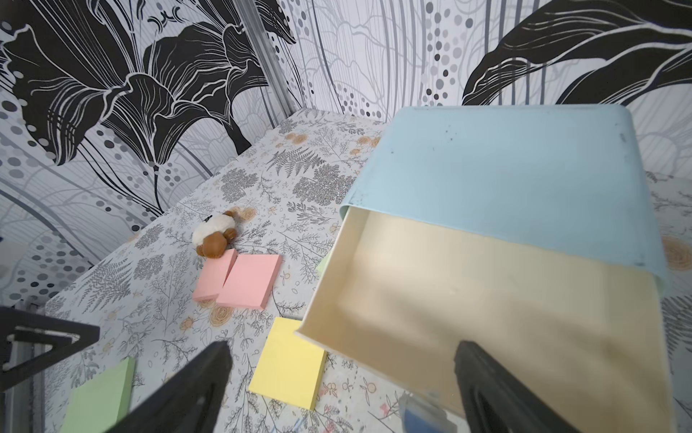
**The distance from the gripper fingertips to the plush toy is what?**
38.9 cm

